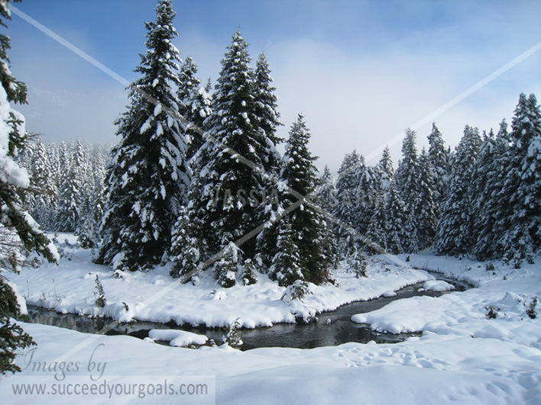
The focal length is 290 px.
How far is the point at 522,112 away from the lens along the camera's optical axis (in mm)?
24594

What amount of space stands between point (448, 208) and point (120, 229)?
34.8m

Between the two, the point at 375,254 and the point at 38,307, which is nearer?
the point at 38,307

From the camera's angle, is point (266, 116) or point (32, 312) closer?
point (32, 312)

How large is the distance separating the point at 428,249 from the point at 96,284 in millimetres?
44575

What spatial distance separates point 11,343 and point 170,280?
13816mm

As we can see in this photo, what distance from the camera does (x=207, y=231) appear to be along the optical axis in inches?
792

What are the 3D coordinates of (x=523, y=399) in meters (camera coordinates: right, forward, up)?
(3.69, 4.17, -2.88)

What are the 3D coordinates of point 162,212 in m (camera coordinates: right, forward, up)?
(-7.70, 20.36, -0.71)

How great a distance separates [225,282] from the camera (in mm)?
17062

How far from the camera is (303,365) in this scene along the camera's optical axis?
5.88 m

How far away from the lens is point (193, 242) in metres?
17.9

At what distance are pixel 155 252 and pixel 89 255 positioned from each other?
25.5 ft

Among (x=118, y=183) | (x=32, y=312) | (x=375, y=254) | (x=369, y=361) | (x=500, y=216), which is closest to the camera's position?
(x=369, y=361)

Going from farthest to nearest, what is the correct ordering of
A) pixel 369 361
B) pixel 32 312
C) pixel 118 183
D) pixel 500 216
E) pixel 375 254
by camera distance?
pixel 375 254
pixel 500 216
pixel 118 183
pixel 32 312
pixel 369 361

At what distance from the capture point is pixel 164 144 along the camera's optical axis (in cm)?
2027

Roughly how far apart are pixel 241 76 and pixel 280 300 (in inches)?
599

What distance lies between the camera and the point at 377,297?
65.9 ft

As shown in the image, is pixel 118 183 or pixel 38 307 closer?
pixel 38 307

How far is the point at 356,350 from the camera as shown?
9.12 meters

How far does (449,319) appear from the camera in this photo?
12359mm

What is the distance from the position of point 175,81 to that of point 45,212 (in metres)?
56.5

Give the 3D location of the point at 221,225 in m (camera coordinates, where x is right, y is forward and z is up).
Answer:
(-3.19, 18.83, -1.51)
